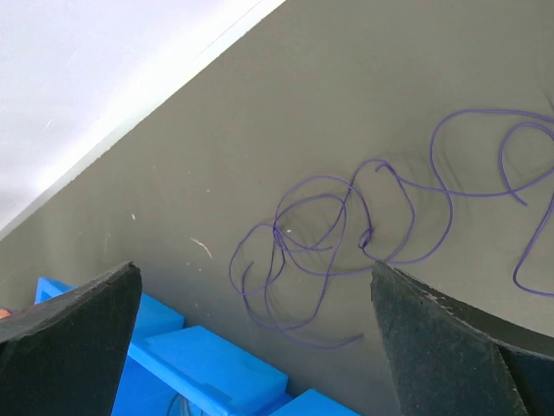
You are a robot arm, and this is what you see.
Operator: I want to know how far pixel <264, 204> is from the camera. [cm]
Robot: 40.7 cm
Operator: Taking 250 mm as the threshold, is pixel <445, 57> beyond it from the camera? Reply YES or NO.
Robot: YES
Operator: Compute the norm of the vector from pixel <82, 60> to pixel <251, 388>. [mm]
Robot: 407 mm
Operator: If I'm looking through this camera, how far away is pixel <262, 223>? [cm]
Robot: 40.6 cm
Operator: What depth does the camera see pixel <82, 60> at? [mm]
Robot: 445 mm
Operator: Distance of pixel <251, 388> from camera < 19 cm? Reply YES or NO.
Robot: NO
